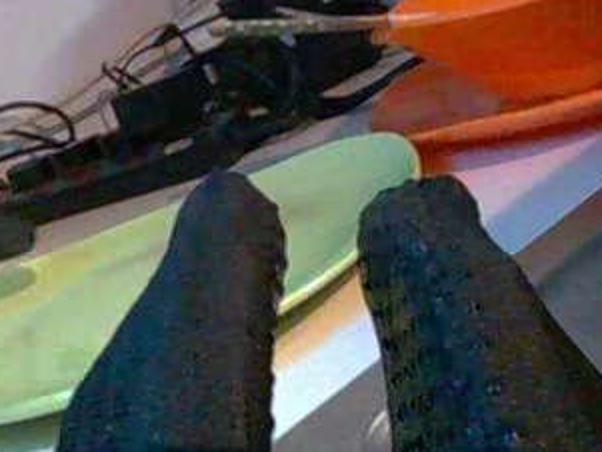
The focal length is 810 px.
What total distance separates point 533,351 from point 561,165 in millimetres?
253

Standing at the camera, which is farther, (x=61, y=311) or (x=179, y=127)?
(x=179, y=127)

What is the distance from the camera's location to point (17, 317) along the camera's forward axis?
1.233 feet

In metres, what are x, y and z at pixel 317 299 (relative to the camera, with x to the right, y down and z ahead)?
(0.005, 0.024, 0.273)

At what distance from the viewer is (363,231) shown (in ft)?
0.33

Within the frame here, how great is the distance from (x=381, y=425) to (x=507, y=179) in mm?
162

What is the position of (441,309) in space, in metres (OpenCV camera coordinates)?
(0.013, 0.007, 0.075)

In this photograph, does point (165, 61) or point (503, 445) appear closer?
point (503, 445)

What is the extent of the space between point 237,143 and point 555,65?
0.924 ft

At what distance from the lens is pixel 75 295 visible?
0.38 m

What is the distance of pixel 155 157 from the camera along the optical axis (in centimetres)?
59.9

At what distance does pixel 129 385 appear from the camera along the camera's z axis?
66 mm

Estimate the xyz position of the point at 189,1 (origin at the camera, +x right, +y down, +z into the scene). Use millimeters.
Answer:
(-134, -267, 925)

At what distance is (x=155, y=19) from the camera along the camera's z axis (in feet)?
2.97

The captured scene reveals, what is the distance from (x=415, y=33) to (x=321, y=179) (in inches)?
3.35

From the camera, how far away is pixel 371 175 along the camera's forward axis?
0.36 meters

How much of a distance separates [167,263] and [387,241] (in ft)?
0.08

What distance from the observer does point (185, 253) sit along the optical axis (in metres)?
0.09

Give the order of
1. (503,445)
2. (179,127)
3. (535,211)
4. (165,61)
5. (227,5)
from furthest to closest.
(165,61) → (227,5) → (179,127) → (535,211) → (503,445)

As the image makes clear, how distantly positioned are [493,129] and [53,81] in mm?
619

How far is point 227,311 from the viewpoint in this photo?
75mm

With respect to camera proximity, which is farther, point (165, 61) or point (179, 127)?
point (165, 61)

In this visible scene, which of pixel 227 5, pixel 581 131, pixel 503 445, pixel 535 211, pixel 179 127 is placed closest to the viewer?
pixel 503 445
